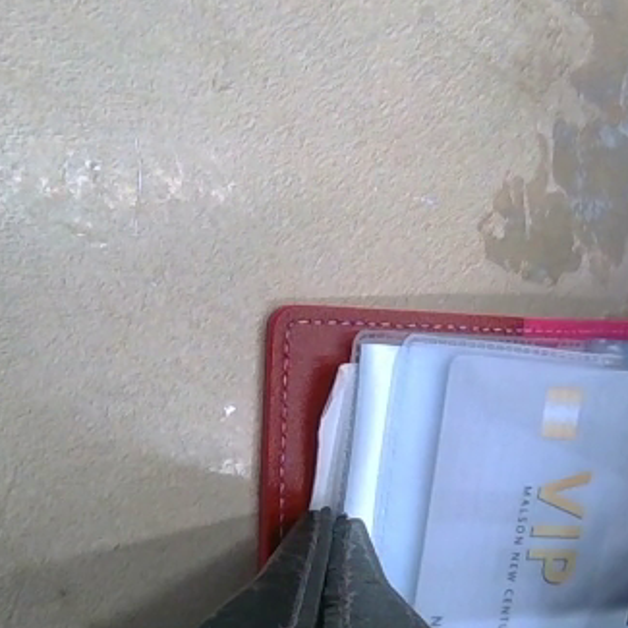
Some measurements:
(1) Is the silvery VIP credit card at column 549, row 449 less than 2.5 centimeters away from the gripper tips or not? Yes or no?
Solution: no
